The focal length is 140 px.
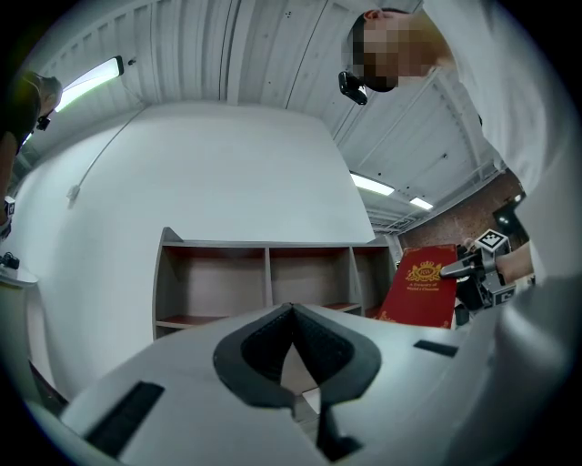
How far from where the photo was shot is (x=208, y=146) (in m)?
0.671

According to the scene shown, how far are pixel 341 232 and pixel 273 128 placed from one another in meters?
0.956

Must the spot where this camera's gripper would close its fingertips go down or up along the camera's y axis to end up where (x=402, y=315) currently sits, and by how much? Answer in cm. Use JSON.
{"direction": "down", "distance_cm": 12.7}

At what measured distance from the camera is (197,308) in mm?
363

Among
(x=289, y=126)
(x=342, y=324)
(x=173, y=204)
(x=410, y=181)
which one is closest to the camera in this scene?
(x=342, y=324)

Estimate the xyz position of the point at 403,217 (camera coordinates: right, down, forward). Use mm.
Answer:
(3655, -510, 3691)

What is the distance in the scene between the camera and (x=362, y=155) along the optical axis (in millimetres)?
1876

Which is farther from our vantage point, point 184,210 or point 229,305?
point 184,210

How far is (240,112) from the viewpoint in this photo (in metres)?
0.952

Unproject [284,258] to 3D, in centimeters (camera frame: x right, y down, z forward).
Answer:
(-2.3, 9.4, 52.6)

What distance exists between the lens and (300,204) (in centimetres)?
67.1

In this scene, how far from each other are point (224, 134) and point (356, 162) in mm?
2051

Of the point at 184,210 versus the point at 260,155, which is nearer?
the point at 184,210

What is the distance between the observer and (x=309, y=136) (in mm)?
1029

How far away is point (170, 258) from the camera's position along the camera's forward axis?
0.336 m

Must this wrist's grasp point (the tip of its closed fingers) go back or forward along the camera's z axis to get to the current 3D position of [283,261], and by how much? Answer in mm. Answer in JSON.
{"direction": "forward", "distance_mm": 410}

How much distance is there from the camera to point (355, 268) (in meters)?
0.450

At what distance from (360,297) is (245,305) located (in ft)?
1.262

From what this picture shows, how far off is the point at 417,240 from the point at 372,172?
366.2 centimetres

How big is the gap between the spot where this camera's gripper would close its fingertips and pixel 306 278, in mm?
428

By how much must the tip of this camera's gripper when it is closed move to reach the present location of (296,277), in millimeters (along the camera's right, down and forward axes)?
(18, 113, 400)

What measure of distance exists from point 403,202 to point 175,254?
13.625ft

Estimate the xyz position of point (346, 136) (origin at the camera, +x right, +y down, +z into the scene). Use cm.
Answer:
(77.4, -134.5, 159.8)

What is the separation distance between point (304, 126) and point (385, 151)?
1.583 metres

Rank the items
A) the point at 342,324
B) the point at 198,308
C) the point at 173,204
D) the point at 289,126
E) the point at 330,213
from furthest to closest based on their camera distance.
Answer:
the point at 289,126
the point at 330,213
the point at 173,204
the point at 198,308
the point at 342,324

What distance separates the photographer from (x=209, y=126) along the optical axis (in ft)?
2.509

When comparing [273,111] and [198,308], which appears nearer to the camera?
[198,308]
